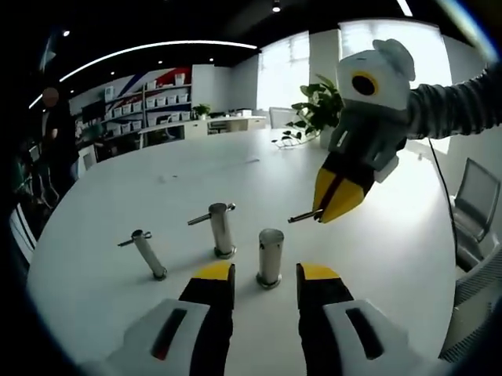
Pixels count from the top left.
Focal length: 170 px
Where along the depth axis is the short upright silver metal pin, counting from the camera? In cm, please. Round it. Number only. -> 13
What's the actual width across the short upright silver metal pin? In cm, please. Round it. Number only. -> 2
